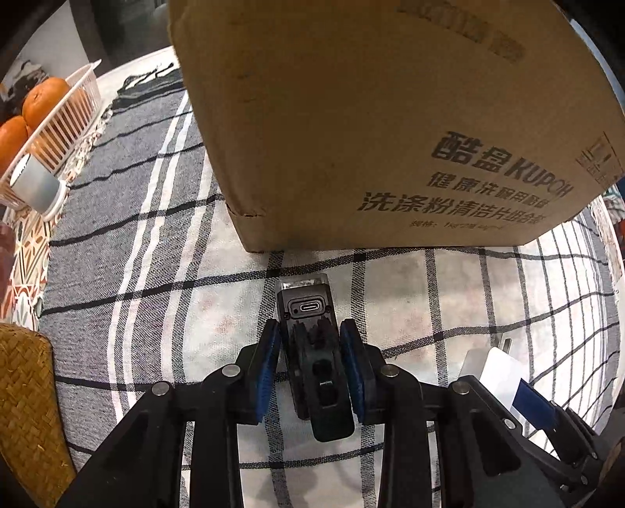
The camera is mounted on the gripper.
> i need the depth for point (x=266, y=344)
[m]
0.094 metres.
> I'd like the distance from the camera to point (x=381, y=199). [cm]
8.6 centimetres.
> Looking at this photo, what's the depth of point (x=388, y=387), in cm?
6.9 centimetres.
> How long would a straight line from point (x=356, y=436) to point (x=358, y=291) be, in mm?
86 millimetres.
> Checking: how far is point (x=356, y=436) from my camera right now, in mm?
109 millimetres.
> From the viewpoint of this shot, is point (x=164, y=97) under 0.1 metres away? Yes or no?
No.
